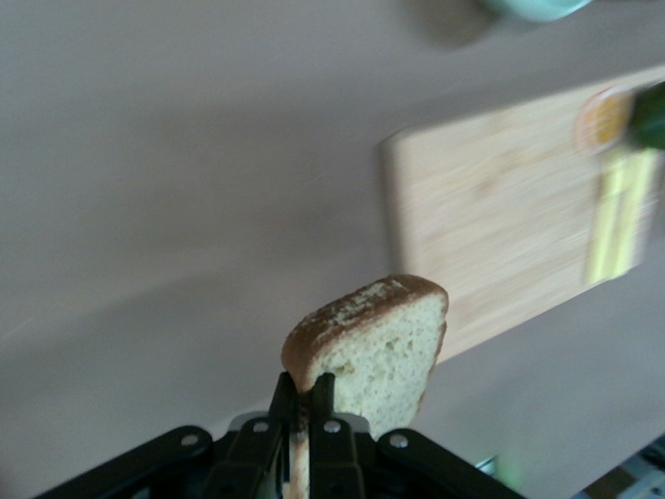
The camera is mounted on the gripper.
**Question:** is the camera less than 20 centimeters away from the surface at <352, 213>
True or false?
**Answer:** False.

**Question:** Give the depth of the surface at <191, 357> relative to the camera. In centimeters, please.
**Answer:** 31.1 centimeters.

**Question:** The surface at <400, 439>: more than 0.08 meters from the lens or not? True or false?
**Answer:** True.

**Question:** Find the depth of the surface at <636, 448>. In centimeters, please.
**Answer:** 77.0 centimeters.

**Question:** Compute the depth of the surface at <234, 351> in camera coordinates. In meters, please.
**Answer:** 0.325 meters.

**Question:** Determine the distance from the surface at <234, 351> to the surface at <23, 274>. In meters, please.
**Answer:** 0.152 meters.

